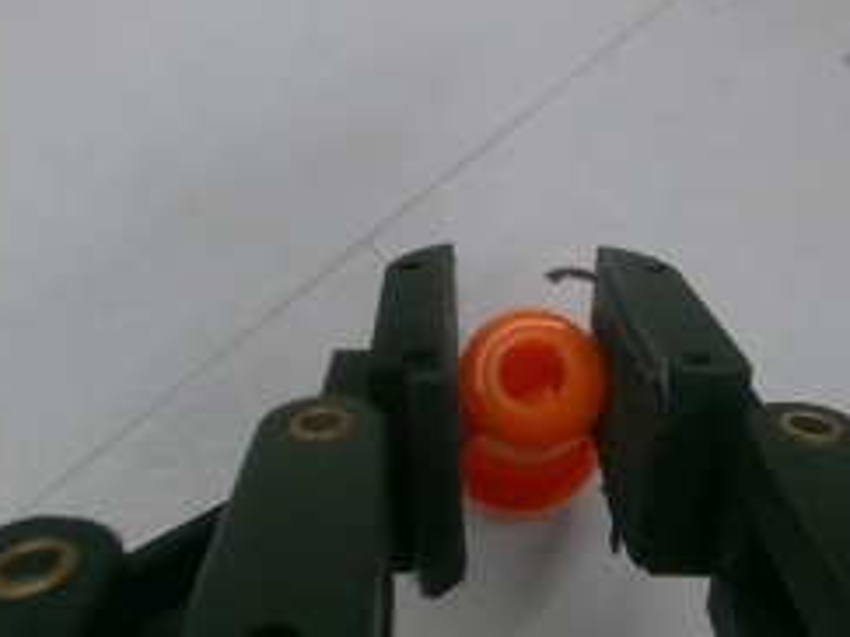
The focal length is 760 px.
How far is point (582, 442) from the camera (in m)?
0.108
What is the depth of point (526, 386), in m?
0.105
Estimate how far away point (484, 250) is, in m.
0.139
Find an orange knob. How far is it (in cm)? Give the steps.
Position in the image: (529, 372)
Edges: (531, 309), (531, 516)
Size in pixels = 516 - 309 = 207 px
Real size: about 3.1 cm
Depth = focal length * real size / size in pixels = 760 * 3.1 / 207 = 11.4 cm
